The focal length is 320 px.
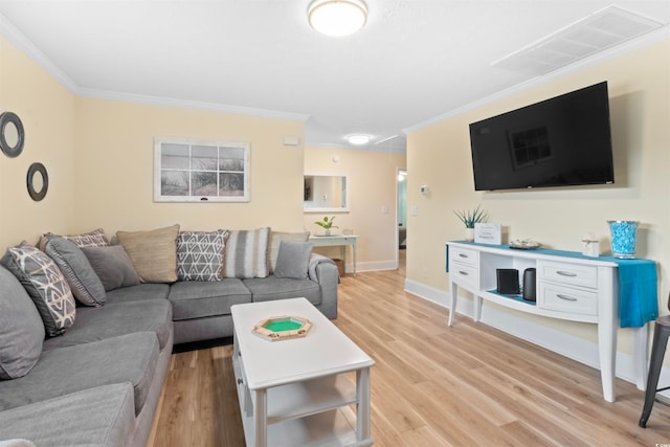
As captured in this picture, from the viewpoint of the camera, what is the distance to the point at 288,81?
285 centimetres

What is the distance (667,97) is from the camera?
2.03 metres

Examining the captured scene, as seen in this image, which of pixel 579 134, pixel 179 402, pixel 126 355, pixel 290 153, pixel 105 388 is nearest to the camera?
pixel 105 388

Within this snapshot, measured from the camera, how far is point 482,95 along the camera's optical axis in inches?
126

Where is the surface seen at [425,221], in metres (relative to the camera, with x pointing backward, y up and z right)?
(-4.27, 0.03, 1.21)

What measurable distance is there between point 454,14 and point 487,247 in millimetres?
1859

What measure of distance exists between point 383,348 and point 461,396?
79cm

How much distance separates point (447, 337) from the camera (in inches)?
115

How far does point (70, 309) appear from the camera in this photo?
71.1 inches

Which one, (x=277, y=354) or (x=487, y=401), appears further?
(x=487, y=401)

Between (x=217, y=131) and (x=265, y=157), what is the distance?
60cm

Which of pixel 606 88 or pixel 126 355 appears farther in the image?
pixel 606 88

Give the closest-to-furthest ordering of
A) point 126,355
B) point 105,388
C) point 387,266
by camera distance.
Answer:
point 105,388, point 126,355, point 387,266

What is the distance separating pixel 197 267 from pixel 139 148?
1464mm

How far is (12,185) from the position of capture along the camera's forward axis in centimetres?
218

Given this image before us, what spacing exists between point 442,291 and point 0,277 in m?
3.81

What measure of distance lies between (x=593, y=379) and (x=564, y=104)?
6.44 feet

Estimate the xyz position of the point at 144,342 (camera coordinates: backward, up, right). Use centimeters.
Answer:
(-163, -61, -97)

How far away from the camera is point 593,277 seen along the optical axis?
6.66 ft

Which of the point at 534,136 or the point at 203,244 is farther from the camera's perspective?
the point at 203,244

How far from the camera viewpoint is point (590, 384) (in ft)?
6.97

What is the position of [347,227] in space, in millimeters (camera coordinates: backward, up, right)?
(-5855, -77, 221)

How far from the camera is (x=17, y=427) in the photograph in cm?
99
